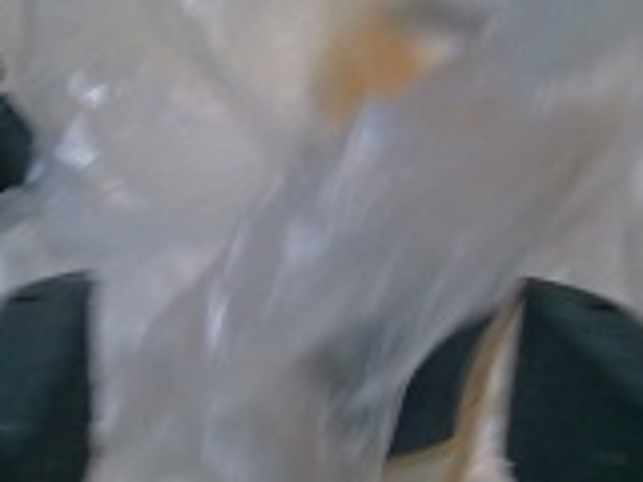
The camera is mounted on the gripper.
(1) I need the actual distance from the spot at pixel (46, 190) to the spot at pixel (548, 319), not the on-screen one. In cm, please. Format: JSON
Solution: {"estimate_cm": 19.3}
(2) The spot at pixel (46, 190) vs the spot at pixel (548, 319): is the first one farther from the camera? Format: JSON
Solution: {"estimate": true}
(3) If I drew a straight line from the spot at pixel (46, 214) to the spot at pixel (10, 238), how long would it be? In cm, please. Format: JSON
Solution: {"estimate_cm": 1.3}
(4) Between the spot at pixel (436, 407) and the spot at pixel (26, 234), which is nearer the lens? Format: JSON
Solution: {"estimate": "spot at pixel (436, 407)"}
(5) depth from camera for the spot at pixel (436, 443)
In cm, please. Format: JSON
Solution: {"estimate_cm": 22.4}
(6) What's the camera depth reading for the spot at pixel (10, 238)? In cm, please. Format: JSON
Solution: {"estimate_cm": 25.3}
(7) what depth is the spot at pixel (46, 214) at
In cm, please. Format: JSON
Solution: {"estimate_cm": 25.6}
